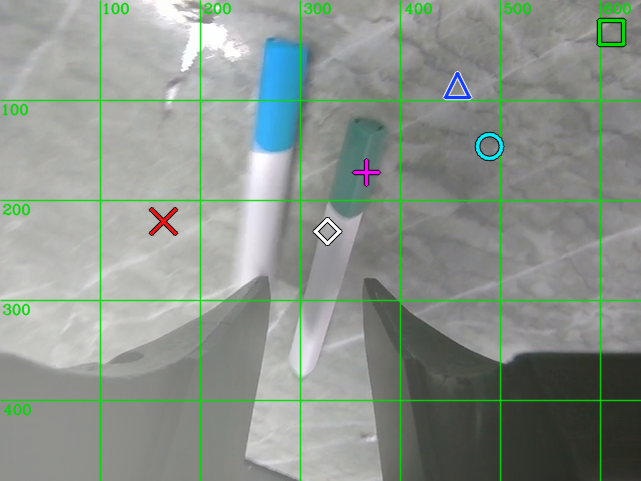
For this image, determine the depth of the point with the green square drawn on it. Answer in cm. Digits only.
11
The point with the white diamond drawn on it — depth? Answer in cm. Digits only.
14
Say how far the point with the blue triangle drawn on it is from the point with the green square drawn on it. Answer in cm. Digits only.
4
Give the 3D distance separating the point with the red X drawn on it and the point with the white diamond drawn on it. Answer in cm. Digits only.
6
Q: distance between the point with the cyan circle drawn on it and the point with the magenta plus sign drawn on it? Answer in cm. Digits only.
4
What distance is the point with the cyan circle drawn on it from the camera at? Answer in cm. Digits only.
13
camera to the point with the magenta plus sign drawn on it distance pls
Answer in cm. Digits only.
12
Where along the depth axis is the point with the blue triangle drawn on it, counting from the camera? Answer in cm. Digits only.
12
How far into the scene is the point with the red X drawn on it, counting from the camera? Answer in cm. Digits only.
15
